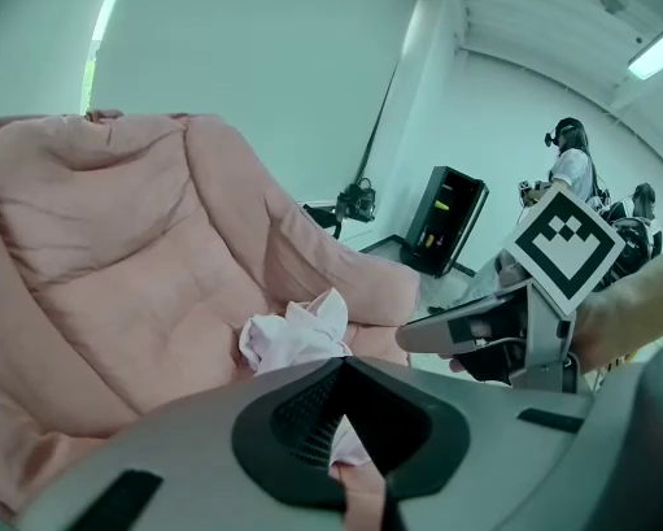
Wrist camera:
From the camera's point of view, which is nearer: the spot at pixel (248, 265) or the spot at pixel (423, 244)?
the spot at pixel (248, 265)
How far away does the spot at pixel (482, 326) sit from the point where this was shot?
0.12 m
How far would I have to move to get from the spot at pixel (423, 244) to the spot at pixel (337, 227) in a straight line?
1.11 m
Measure how far the spot at pixel (476, 190) and the spot at pixel (469, 270) are from each other.
1.08 m
So which is further, the spot at pixel (476, 190) or the spot at pixel (188, 274)?
the spot at pixel (476, 190)
how far apart the spot at pixel (248, 265) and the spot at pixel (482, 326)
0.44 m
Range to the spot at pixel (469, 270)?
2.13 m
